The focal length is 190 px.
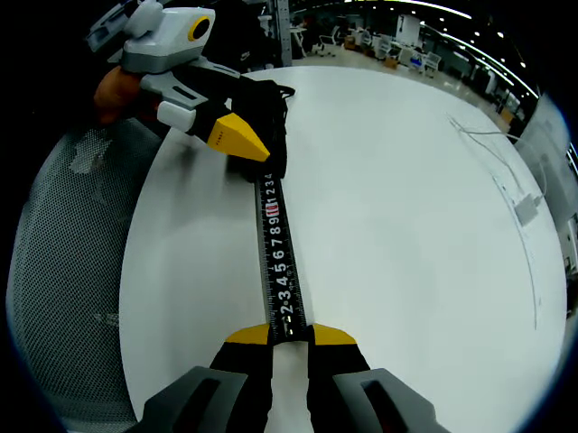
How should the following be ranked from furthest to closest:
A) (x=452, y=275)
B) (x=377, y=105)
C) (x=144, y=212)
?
(x=377, y=105), (x=144, y=212), (x=452, y=275)

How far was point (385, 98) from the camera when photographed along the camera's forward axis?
0.261 meters

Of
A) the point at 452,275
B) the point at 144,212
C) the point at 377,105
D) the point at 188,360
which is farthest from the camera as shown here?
the point at 377,105

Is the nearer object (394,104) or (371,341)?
(371,341)

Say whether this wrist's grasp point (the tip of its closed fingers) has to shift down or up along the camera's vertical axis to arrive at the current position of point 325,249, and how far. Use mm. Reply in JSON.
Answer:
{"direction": "up", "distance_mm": 46}

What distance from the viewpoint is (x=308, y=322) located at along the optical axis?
121 mm

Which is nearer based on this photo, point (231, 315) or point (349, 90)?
point (231, 315)

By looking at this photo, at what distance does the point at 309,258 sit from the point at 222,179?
0.122 metres

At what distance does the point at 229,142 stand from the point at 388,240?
0.153 metres

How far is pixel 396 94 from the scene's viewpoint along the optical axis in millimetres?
279

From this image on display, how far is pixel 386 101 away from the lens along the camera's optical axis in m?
0.255

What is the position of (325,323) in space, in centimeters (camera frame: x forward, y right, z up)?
(12.0, 2.3, -6.5)

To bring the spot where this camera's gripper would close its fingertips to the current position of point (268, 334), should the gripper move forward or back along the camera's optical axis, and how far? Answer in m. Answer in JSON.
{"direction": "back", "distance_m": 0.037}

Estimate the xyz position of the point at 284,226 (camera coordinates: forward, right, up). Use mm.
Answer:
(143, -6, 2)

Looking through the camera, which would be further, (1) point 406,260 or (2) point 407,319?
(1) point 406,260

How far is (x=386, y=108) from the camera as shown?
24.1cm

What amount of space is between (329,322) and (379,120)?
264mm

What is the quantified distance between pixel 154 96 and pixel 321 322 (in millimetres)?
229

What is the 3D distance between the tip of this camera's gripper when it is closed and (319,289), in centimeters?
2.5

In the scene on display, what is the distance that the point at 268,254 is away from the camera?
5.12 inches

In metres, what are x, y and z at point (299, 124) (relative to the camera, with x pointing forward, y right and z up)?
(0.213, 0.009, 0.130)

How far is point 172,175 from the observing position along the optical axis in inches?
7.81

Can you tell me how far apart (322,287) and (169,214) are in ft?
0.540

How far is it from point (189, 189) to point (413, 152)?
0.272 metres

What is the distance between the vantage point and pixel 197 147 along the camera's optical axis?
22.2cm

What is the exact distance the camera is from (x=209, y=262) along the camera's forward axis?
143 mm

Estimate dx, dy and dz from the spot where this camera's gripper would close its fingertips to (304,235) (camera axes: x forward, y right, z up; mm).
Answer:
(24, 6, 57)
